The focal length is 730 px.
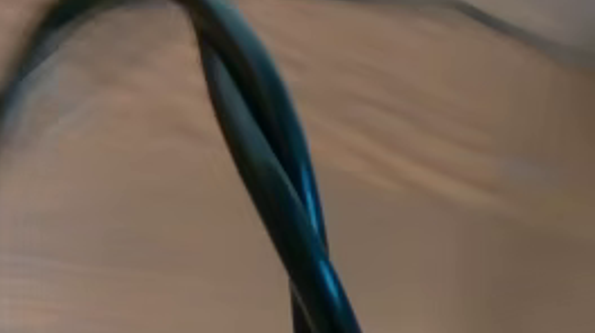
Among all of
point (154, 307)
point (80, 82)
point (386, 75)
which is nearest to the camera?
point (80, 82)

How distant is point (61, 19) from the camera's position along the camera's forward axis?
35.6 centimetres

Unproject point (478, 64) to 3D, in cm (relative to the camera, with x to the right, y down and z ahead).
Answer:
(14.7, -8.3, 58.8)

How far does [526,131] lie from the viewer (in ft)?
2.083

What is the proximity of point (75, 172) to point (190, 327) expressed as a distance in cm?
10.9

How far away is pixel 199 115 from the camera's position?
41.5cm

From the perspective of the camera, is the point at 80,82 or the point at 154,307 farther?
the point at 154,307

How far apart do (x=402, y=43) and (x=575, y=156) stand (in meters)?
0.267

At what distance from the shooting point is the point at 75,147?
368mm

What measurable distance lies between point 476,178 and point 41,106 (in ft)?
1.160

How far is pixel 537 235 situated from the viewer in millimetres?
648

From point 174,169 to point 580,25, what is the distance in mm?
469

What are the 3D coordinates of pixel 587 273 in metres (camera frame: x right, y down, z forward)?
(0.291, 0.107, 0.711)

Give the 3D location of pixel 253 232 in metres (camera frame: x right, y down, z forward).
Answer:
(-0.026, 0.040, 0.441)

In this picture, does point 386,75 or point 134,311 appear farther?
point 386,75

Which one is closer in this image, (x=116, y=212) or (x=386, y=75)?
(x=116, y=212)

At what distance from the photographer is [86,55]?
373 mm

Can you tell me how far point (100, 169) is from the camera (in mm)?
377

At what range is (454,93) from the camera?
0.566 meters

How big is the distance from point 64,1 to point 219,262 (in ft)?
0.532

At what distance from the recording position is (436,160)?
0.552 metres

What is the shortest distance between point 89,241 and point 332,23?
0.695 ft

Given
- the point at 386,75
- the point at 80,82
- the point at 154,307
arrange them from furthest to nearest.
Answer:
1. the point at 386,75
2. the point at 154,307
3. the point at 80,82
